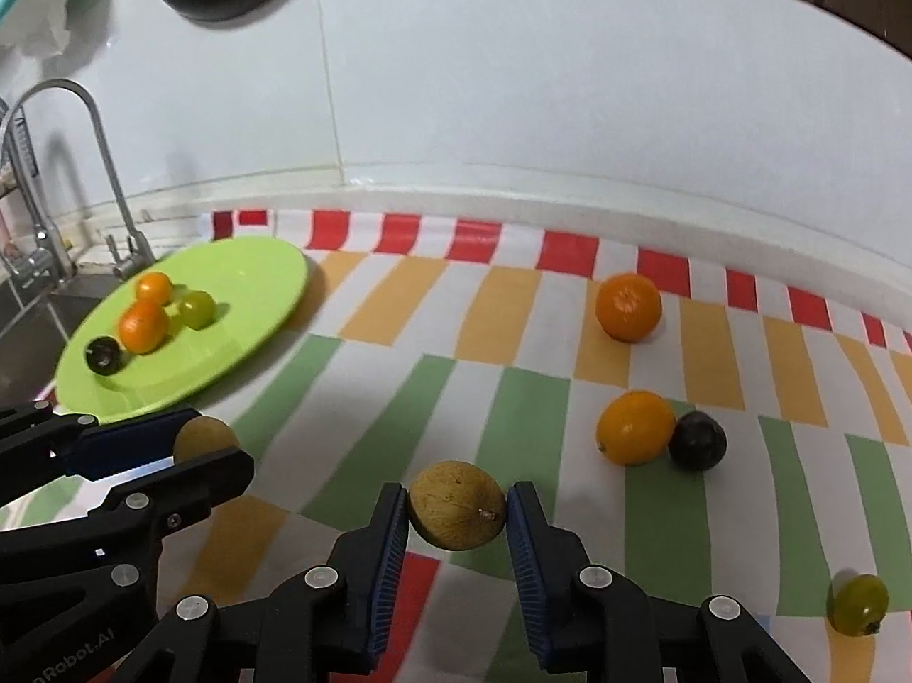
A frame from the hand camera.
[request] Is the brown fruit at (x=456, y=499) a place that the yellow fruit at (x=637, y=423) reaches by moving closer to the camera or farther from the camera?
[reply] closer
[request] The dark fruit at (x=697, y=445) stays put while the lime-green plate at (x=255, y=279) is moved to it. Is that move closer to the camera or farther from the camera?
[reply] closer
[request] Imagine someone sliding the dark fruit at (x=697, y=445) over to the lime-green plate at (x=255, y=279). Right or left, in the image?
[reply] left
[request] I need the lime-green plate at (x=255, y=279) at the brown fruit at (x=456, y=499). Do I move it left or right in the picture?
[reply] right
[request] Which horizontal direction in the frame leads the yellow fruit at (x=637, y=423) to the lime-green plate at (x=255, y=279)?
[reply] left
